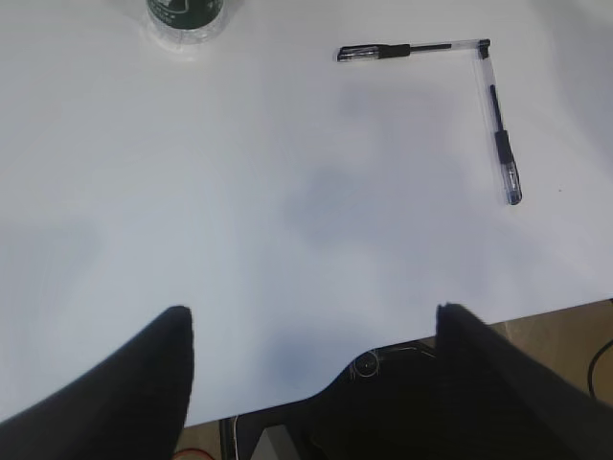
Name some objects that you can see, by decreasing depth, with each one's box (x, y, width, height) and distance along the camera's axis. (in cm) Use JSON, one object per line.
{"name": "black pen", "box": [337, 39, 185, 166], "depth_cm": 42.5}
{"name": "clear plastic bottle", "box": [147, 0, 77, 52], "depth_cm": 35.6}

